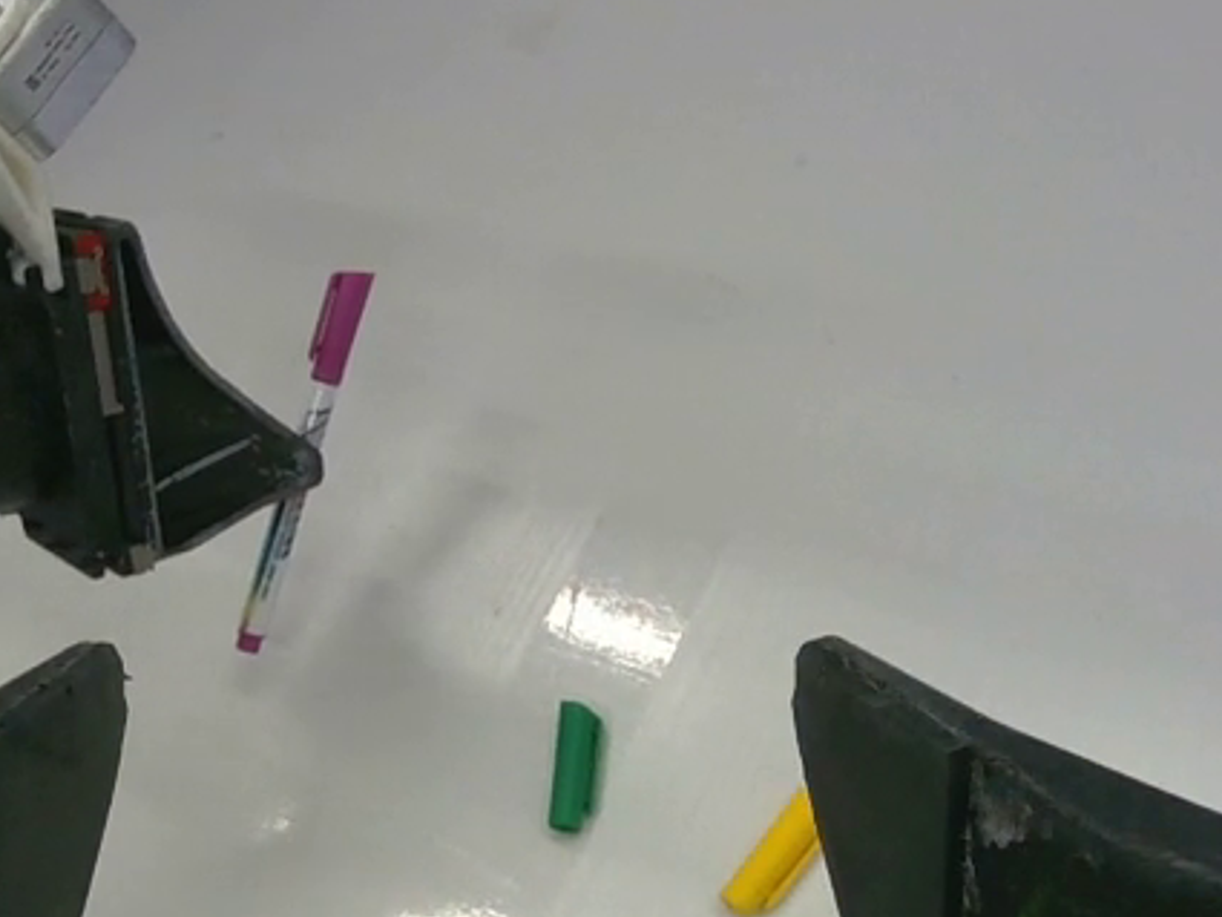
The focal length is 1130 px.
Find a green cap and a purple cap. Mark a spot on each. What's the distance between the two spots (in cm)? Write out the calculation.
Green cap: pixel (582, 731), depth ≈ 36.7 cm
Purple cap: pixel (346, 297), depth ≈ 39.4 cm
Offset across the image ≈ 16.7 cm
Depth offset = 39.4 - 36.7 = 2.7 cm
Total distance = √(offset across the image² + depth offset²) = √(16.7² + 2.7²) = 16.9 cm
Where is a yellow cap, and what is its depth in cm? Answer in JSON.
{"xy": [774, 866], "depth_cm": 33.0}
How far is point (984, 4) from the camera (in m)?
0.48
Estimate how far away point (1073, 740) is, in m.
0.33
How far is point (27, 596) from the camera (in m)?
0.49
